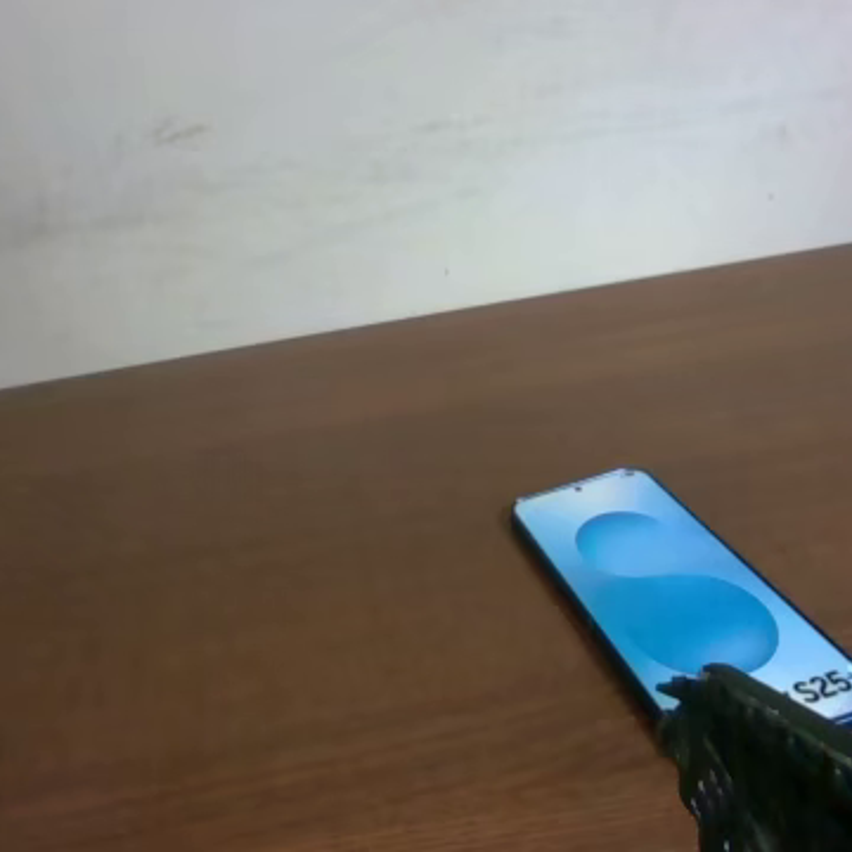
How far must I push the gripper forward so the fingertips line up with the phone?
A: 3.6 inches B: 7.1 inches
B: 7.1 inches

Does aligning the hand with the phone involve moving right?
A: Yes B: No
A: Yes

